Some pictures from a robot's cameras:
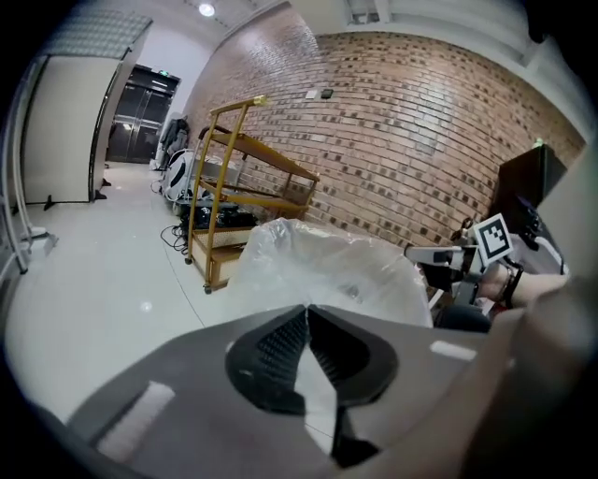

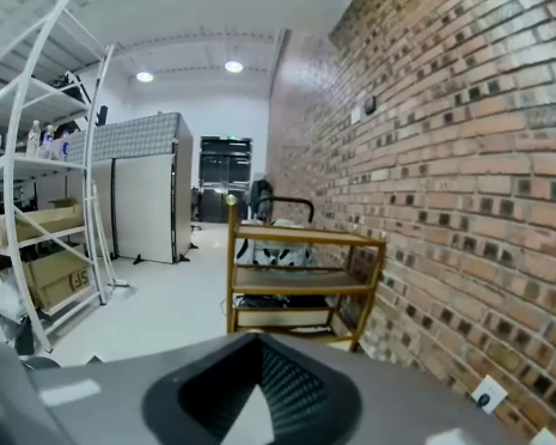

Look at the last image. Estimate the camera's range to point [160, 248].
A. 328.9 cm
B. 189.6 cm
B
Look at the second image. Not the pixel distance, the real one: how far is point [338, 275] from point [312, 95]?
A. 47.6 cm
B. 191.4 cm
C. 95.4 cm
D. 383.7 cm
B
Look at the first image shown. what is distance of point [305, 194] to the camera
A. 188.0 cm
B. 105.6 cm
B
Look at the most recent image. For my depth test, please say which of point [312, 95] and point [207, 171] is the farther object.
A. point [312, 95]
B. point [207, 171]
B
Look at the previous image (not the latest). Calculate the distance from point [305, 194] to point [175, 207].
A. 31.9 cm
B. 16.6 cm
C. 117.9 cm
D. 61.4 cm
C
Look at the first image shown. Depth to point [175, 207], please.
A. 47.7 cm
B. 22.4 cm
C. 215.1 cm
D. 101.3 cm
D
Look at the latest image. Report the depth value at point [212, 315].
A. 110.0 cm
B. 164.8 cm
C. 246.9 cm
A
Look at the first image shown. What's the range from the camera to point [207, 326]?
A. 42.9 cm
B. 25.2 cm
A
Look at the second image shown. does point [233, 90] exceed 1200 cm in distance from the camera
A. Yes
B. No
B
